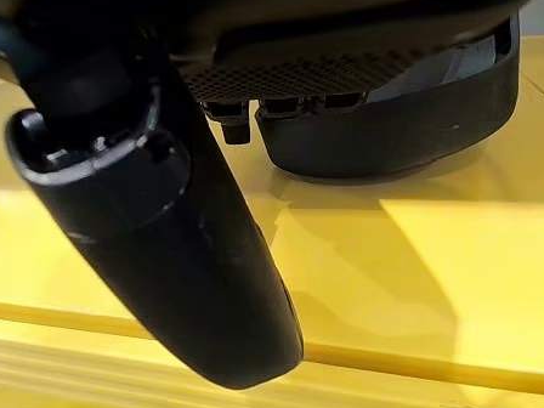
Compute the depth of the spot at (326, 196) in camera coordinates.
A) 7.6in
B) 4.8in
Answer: A
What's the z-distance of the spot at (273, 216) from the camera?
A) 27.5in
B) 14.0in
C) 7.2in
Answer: C
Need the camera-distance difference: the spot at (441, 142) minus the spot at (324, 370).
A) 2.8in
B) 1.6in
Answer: A
